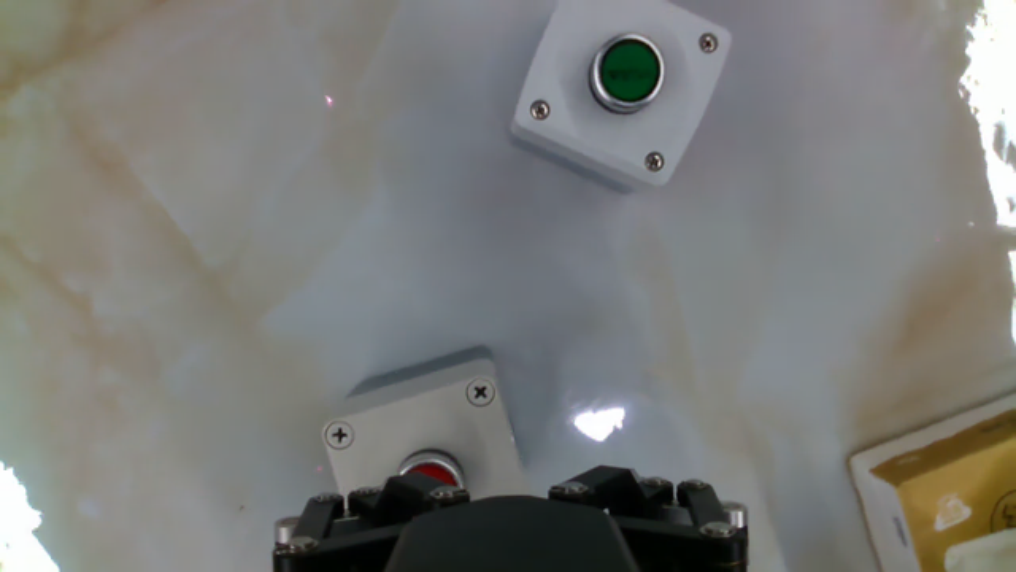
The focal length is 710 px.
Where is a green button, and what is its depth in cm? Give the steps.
Position in the image: (629, 65)
Endpoints: (631, 38), (631, 102)
Apparent size = 102 − 38 = 64 px
Actual size ≈ 2.5 cm
Distance = focal length × actual size / apparent size = 710 × 2.5 / 64 = 27.7 cm
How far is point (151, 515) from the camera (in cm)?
38.2
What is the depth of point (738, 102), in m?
0.375
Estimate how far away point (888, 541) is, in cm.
37.5
